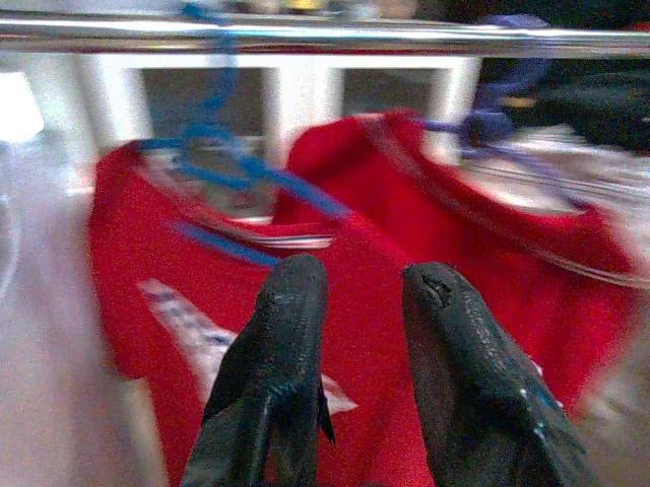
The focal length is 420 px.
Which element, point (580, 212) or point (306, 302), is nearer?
point (306, 302)

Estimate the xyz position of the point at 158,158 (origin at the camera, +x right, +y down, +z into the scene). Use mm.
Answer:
(-130, -64, 316)

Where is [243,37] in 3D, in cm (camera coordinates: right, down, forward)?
(-4.9, -11.8, 23.6)

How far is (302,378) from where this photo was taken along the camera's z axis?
6.2 cm

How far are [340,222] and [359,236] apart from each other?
0.047 ft

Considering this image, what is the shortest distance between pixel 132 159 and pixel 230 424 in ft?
1.048

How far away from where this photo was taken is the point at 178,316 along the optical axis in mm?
379

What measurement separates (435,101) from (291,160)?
0.587 metres

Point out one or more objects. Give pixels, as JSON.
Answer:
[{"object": "red shirt", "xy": [234, 303]}]

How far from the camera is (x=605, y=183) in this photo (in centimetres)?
36.7

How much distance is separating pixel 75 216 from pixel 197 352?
0.167 metres

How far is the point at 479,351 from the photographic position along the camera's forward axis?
2.54 inches

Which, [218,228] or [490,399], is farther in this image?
[218,228]

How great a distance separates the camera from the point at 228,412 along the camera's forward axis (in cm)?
6.1

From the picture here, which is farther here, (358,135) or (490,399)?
(358,135)

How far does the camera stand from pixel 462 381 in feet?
0.206

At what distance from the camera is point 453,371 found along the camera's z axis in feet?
0.214

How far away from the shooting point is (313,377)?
0.212 feet
